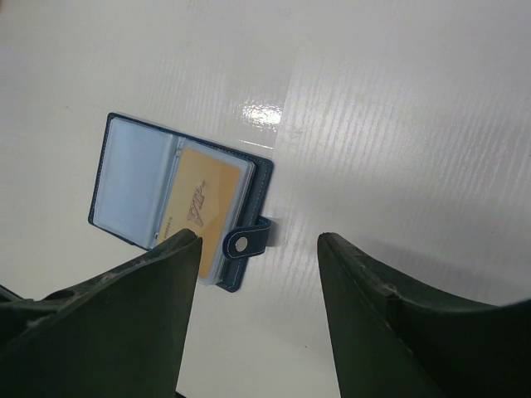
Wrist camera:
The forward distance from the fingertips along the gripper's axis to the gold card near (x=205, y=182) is 7.7 centimeters.
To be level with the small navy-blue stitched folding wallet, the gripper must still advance 10.7 centimeters.
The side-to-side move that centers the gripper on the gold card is 4.0 centimeters to the left.
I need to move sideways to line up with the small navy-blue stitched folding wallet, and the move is 10.1 centimeters to the left.
